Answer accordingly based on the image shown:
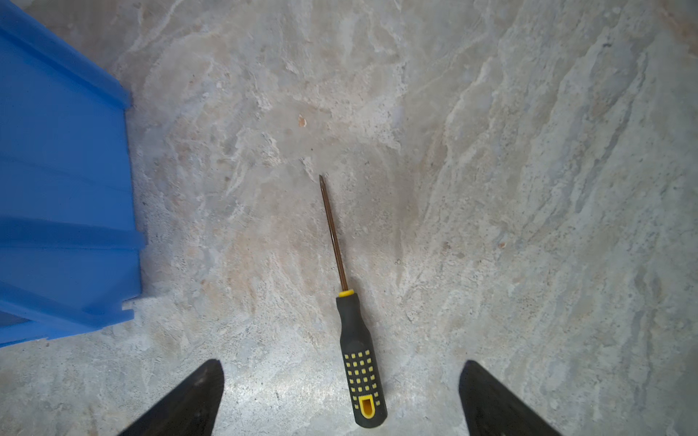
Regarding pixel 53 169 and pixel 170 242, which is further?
pixel 170 242

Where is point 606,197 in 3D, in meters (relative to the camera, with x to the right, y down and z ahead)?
(0.209, -0.020, 0.192)

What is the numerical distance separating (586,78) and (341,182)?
0.712 feet

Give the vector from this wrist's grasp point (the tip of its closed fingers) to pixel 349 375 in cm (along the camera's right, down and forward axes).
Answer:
(0.5, 5.5, 8.9)

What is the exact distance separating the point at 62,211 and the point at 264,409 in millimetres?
210

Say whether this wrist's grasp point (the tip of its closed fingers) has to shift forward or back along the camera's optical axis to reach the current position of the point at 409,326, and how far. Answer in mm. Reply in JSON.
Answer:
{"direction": "forward", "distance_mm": 107}

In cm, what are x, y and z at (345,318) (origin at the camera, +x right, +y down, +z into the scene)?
(0.3, 7.0, 19.6)

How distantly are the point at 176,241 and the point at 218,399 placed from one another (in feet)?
0.618

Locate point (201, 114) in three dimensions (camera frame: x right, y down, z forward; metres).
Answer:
(-0.138, -0.101, 0.242)

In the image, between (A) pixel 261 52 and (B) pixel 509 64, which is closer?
(B) pixel 509 64

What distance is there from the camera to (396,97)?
22.0 centimetres

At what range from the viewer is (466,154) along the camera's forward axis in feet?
0.683

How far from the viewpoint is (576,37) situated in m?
0.205

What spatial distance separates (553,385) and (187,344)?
0.306 m

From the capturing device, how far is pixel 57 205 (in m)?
0.173

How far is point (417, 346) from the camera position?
20.1cm

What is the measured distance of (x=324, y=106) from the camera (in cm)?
22.7

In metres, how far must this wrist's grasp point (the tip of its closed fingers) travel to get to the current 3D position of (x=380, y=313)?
0.117

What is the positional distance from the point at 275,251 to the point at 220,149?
108 millimetres

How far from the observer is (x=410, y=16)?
0.735 ft

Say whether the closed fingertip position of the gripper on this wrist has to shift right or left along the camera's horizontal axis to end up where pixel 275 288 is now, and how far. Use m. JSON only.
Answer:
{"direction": "left", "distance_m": 0.060}

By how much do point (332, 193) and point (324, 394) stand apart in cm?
16.0

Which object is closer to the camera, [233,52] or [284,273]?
[284,273]

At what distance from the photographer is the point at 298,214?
222 mm

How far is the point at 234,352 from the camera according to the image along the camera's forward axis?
22.0cm
